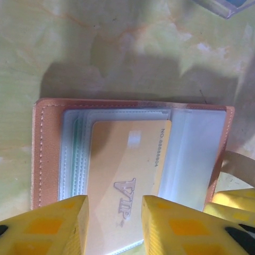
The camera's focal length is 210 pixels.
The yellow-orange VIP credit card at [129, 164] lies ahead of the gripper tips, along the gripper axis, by 2.4 centimetres.
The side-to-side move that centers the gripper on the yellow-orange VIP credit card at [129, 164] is 0.8 centimetres right.
